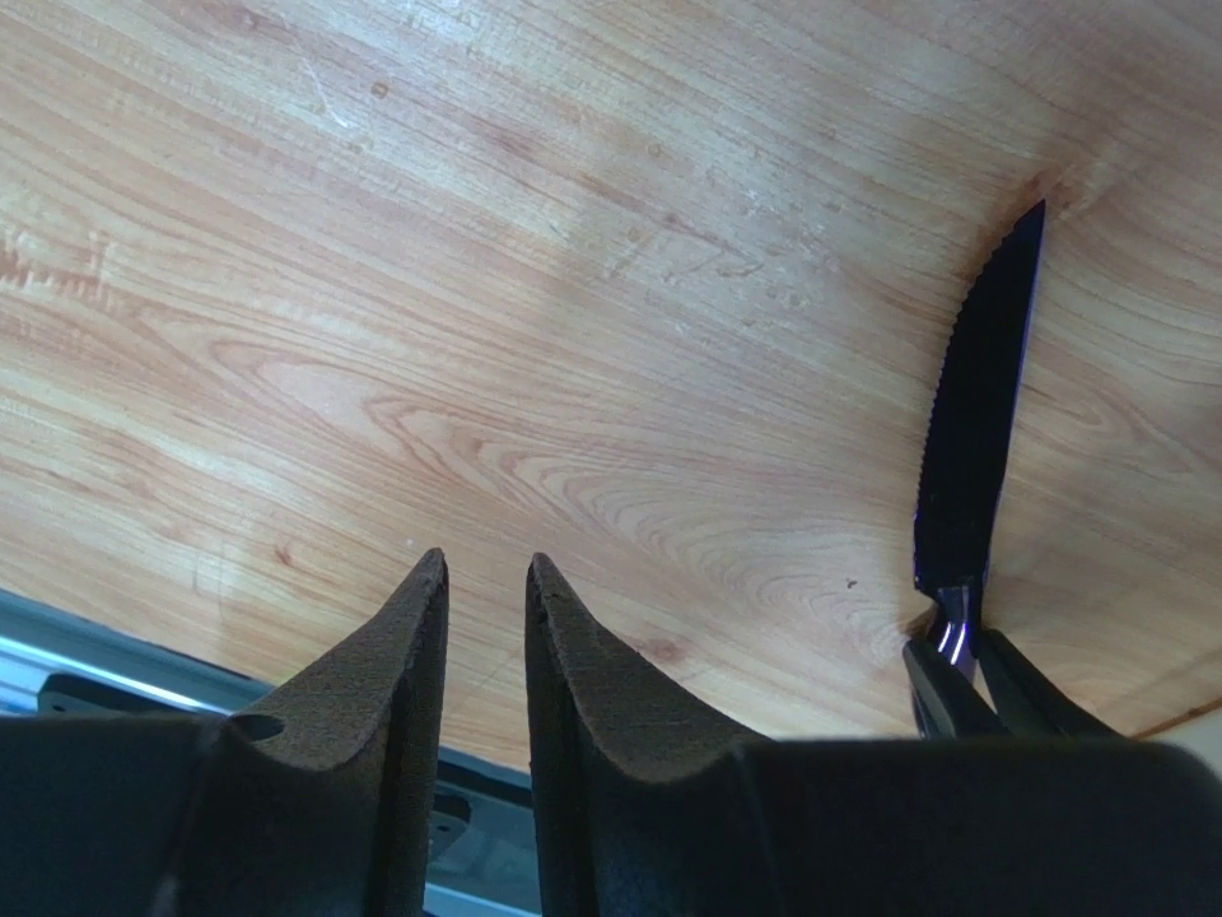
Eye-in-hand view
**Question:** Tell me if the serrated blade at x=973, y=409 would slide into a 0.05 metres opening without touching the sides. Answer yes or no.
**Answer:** Yes

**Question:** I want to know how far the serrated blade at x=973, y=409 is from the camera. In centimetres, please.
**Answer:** I'd say 19.4 centimetres.

